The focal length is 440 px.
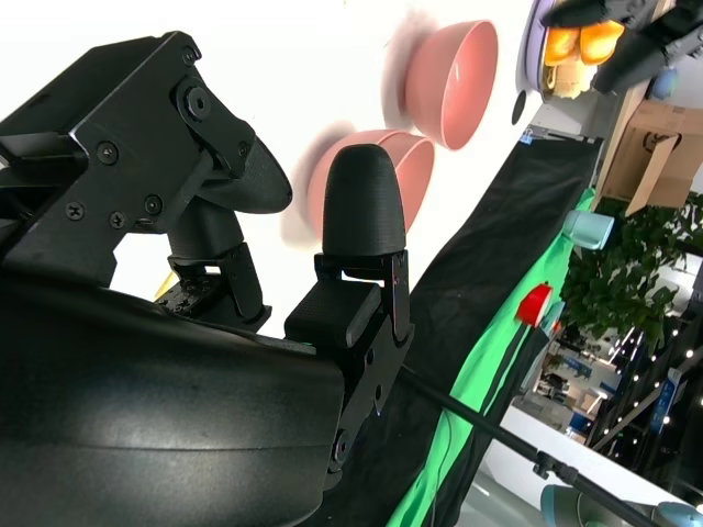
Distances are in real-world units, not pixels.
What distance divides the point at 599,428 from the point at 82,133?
6.210 m

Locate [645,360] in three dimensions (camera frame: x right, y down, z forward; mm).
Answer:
(3394, 1108, 5001)

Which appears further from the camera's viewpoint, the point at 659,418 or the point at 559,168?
the point at 659,418

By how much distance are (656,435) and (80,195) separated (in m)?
6.385

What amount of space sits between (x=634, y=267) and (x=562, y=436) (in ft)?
7.607

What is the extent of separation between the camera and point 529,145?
41.46 inches

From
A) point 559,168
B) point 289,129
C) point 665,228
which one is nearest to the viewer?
point 289,129

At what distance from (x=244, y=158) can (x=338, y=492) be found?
2.732ft

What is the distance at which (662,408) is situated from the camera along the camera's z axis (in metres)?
4.939

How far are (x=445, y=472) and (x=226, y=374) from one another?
3.173ft

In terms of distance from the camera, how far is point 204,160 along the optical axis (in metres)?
0.089

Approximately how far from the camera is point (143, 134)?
0.076 meters

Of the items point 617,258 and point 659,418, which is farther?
point 659,418

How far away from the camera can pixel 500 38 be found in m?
0.569

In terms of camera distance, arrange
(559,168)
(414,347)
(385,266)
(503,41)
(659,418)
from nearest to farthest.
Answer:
(385,266) < (503,41) < (414,347) < (559,168) < (659,418)

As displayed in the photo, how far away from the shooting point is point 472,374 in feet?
2.862

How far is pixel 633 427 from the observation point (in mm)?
5144

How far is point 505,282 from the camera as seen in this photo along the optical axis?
908 millimetres

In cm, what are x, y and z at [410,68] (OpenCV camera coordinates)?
(5.0, -17.7, 38.7)

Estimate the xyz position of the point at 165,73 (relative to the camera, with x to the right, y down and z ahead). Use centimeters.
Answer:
(-3.5, -3.5, 7.9)

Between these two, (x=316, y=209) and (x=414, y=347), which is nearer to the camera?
(x=316, y=209)

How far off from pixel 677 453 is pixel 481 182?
19.183 feet

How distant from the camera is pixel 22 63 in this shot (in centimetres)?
17.7
